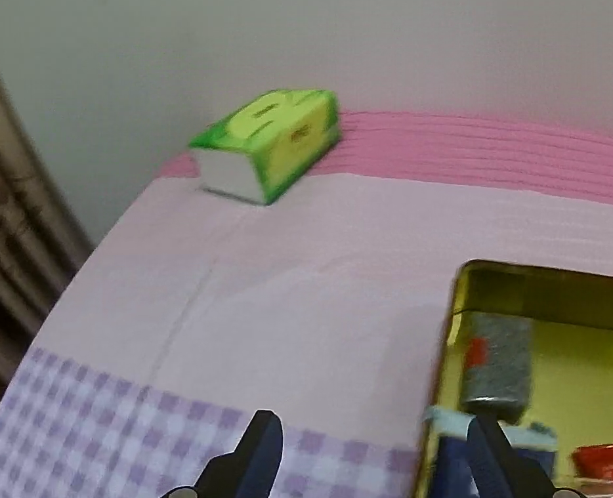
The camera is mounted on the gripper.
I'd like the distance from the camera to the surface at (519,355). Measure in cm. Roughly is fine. 19
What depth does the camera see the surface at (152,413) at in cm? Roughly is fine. 24
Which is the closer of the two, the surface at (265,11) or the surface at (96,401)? surface at (96,401)
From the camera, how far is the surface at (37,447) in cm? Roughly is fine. 24
